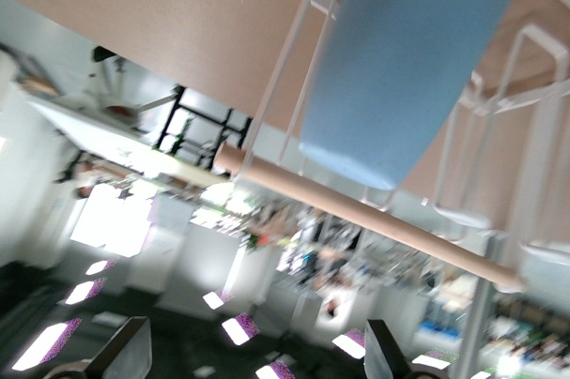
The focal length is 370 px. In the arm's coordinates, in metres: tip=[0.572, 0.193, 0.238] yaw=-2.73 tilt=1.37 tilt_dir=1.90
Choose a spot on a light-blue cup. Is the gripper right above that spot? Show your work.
Light-blue cup: at (402, 63)
Spot straight below the gripper: (316, 160)
Error right in the picture ≈ 0.021 m
Error up in the picture ≈ 0.023 m
Picture right, in the arm's axes = (cos(yaw), sin(yaw)) = (cos(-2.73), sin(-2.73)) = (-0.916, -0.400)
Picture up, in the arm's axes = (-sin(yaw), cos(yaw)) = (0.400, -0.916)
Move = error right × picture right + error up × picture up = 0.021 × (-0.916, -0.400) + 0.023 × (0.400, -0.916) = (-0.010, -0.029) m
Goal = tip + move = (0.572, 0.193) + (-0.010, -0.029) = (0.562, 0.164) m
Distance to move = √((-0.010)² + (-0.029)²) = 0.031 m
Lined up (within 0.02 m)? 0.031 ≥ 0.02, so no
